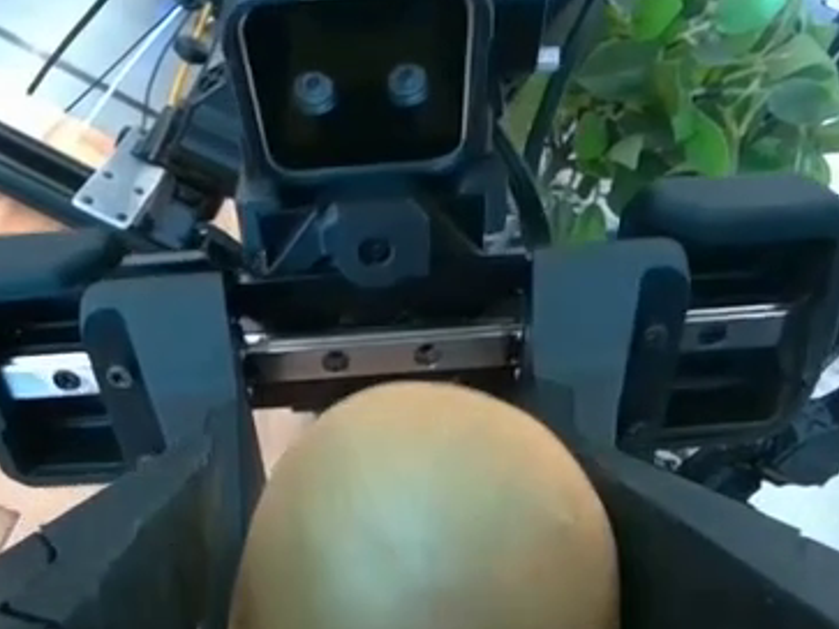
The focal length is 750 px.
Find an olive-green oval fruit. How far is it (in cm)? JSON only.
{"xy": [426, 613], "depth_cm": 7.6}
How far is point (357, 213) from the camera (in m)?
0.15
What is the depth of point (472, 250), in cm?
15.7
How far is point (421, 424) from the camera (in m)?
0.09
